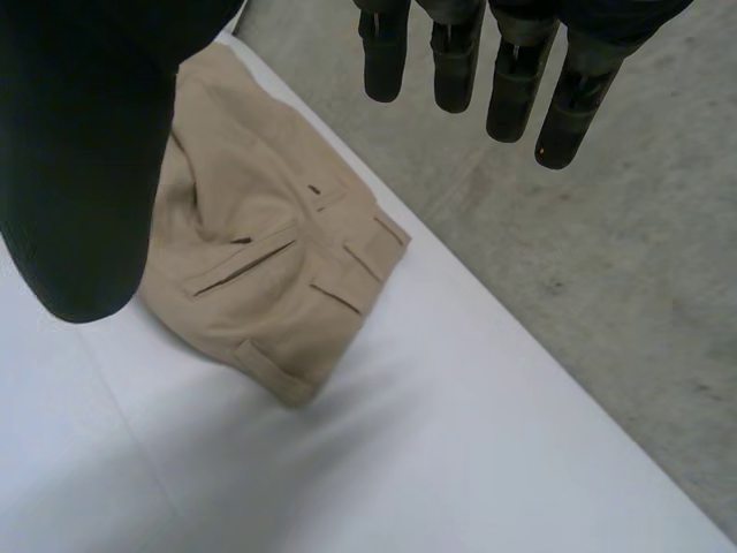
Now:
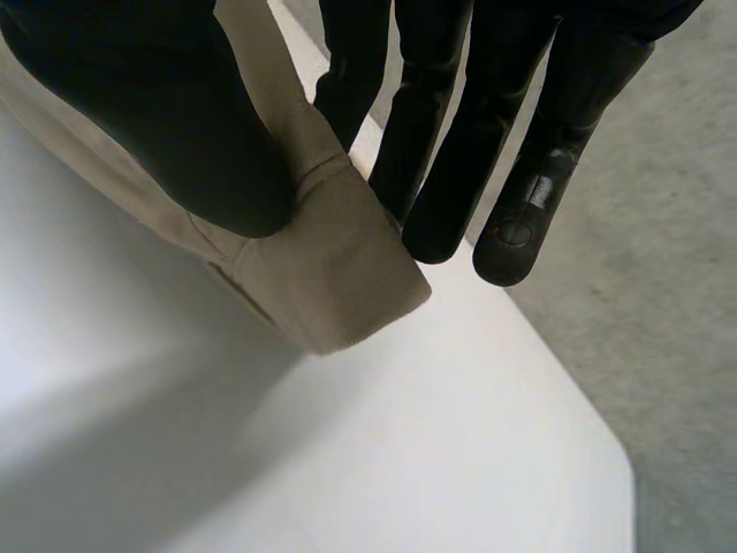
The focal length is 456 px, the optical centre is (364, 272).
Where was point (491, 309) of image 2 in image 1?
[574, 419]
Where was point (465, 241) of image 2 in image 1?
[530, 336]
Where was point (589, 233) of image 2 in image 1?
[680, 318]
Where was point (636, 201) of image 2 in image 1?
[735, 276]
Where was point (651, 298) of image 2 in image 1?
out of view
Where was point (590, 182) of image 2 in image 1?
[671, 259]
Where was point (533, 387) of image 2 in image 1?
[649, 522]
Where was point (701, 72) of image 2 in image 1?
out of view
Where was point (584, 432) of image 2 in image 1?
out of view
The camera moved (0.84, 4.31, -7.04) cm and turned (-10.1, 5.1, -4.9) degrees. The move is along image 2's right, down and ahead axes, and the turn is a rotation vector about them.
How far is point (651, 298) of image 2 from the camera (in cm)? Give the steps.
Same point in image 1: out of view, so can't triangulate
Depth ≈ 62.4 cm
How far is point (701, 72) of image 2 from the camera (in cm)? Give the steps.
Same point in image 1: out of view, so can't triangulate
Depth ≈ 55.1 cm
